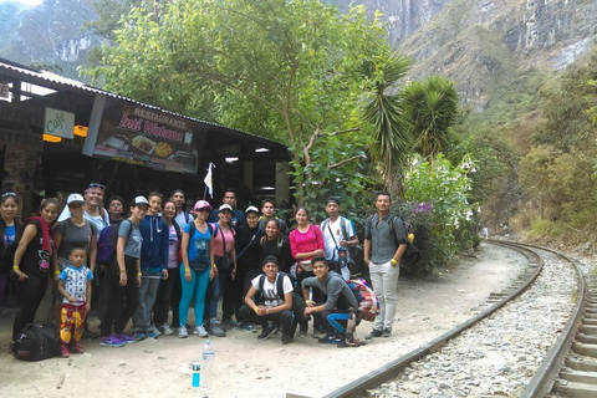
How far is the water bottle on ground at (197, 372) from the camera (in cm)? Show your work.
Edges: (196, 361), (196, 387)
Real size ≈ 23.5 cm
Size in pixels = 387 - 361 = 26 px
Focal length ≈ 480 px
Depth = focal length · real size / size in pixels = 480 · 23.5 / 26 = 433.8 cm
